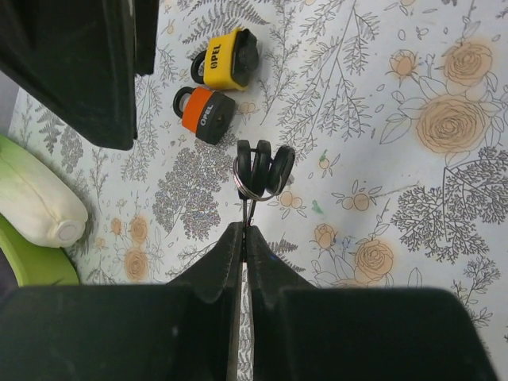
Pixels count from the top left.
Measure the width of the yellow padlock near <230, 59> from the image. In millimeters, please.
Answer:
45 millimeters
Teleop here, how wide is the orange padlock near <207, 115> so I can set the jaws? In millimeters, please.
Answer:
41 millimeters
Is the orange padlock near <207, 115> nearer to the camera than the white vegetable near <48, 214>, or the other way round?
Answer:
the orange padlock
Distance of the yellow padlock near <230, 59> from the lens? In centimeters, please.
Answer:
26.1 centimeters
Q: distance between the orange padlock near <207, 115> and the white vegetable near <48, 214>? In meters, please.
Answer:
0.218 meters
